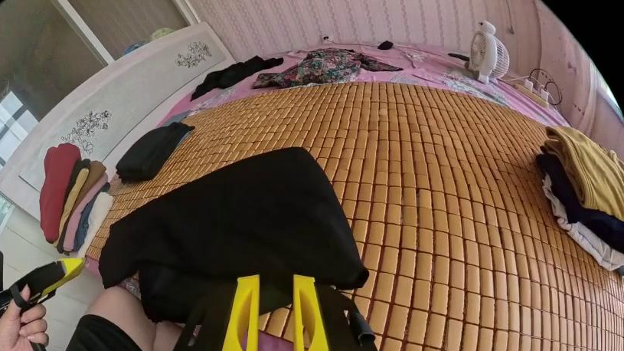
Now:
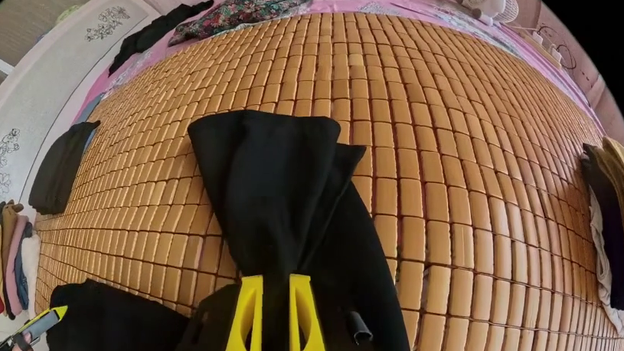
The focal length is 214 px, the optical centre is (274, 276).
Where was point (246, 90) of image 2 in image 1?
[319, 121]
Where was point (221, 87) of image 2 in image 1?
[302, 118]
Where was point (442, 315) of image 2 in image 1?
[430, 209]
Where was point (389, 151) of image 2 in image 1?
[397, 150]
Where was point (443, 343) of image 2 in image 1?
[434, 221]
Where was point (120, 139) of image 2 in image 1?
[221, 137]
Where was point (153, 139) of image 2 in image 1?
[253, 139]
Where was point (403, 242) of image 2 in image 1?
[404, 182]
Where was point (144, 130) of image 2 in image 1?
[244, 133]
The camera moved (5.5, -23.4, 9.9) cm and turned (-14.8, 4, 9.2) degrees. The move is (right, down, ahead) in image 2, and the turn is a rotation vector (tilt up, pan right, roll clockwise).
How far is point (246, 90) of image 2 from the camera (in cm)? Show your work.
Match in image 1: (319, 121)
Lens distortion: too large to triangulate
Depth by eye ~ 25.0 cm
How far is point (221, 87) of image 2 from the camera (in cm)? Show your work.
Match in image 1: (302, 118)
Lens distortion: too large to triangulate
Depth by eye ~ 26.9 cm
